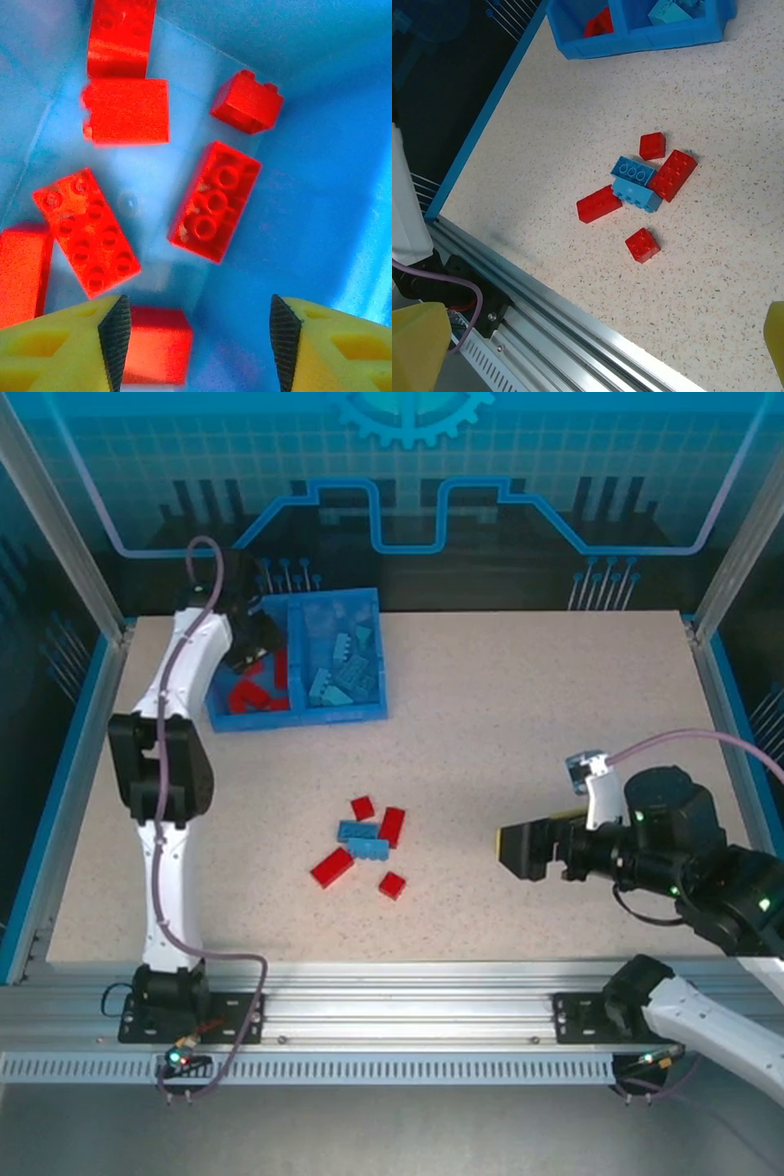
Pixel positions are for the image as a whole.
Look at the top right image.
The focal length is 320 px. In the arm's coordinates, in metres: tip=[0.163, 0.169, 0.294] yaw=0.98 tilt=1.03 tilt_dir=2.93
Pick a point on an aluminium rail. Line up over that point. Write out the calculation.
Aluminium rail: pixel (551, 302)
Going straight down, the gripper lands at: (759, 345)
Error right in the image ≈ -0.270 m
Error up in the image ≈ 0.063 m
Image right, in the arm's axes = (cos(yaw), sin(yaw)) = (cos(0.98), sin(0.98)) = (0.557, 0.830)
Image up, in the arm's axes = (-sin(yaw), cos(yaw)) = (-0.830, 0.557)
Move = error right · image right + error up · image up = -0.270 · (0.557, 0.830) + 0.063 · (-0.830, 0.557) = (-0.203, -0.189) m
Goal = tip + move = (0.163, 0.169) + (-0.203, -0.189) = (-0.040, -0.020) m
Length of the move = √((-0.203)² + (-0.189)²) = 0.277 m
Lined up to begin with (within 0.02 m)? 0.277 ≥ 0.02, so no
